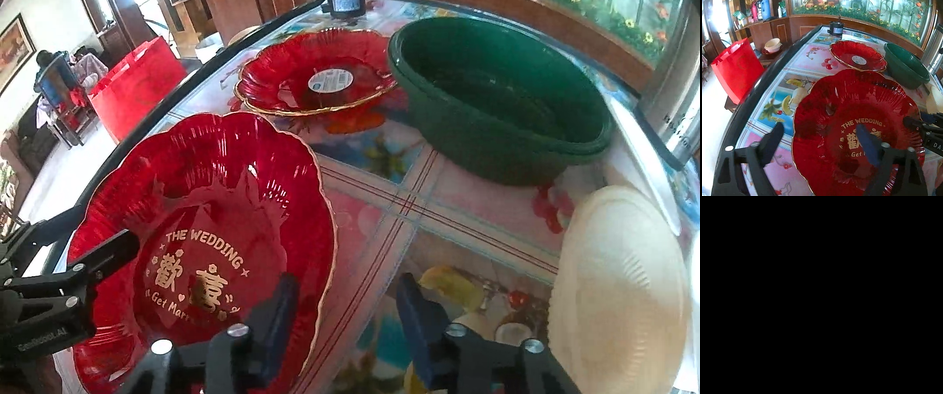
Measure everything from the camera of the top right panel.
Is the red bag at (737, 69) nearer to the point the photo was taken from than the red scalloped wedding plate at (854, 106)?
Nope
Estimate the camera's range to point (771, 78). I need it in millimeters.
201 mm
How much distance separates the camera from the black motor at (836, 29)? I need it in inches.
13.6 in
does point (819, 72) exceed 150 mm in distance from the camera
Yep
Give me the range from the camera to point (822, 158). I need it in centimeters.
10.9 cm
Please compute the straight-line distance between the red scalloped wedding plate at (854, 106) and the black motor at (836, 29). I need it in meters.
0.340 m
